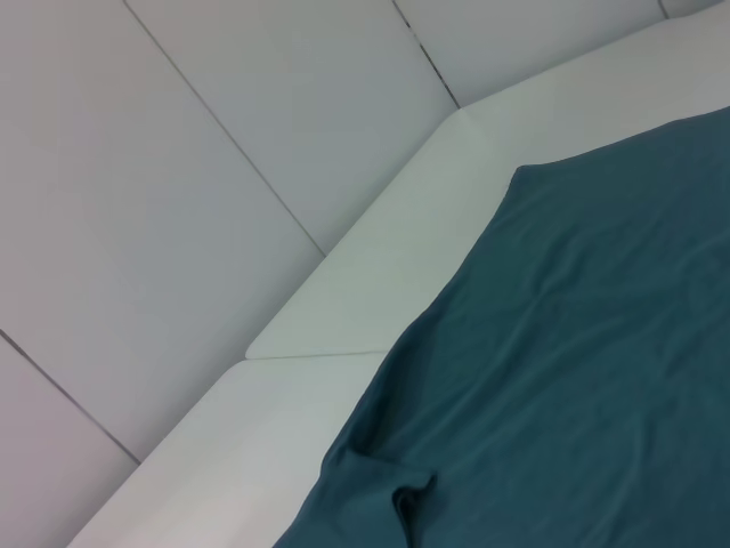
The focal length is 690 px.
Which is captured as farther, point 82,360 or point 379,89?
point 379,89

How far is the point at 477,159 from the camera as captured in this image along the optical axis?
3.066ft

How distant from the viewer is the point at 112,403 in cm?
85.2

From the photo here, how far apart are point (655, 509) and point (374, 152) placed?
0.836 m

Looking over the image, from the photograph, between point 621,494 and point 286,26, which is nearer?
point 621,494

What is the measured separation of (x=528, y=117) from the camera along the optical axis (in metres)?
0.942

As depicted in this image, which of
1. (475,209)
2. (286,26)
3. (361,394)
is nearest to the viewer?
(361,394)

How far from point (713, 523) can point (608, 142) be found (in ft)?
1.589

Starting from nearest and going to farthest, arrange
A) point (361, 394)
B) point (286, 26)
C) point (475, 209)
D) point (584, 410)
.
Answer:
point (584, 410)
point (361, 394)
point (475, 209)
point (286, 26)

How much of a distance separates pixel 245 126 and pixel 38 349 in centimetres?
40.3

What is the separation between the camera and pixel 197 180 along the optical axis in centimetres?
93.6

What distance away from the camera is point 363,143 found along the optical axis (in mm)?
1100

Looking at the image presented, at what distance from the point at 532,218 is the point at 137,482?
52.9 centimetres

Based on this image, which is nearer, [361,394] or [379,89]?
[361,394]

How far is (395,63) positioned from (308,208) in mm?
300

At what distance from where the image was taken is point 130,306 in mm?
873

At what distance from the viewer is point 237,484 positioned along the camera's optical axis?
0.643m

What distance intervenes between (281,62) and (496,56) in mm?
337

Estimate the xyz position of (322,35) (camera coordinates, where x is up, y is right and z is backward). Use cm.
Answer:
(36.7, -7.5, -106.1)

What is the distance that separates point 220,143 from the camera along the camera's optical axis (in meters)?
0.958

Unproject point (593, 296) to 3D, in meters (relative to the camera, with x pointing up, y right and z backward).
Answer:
(-0.015, 0.169, -0.527)

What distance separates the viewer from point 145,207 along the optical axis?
2.928 feet

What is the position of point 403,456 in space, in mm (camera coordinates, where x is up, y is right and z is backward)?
(-134, 24, -515)
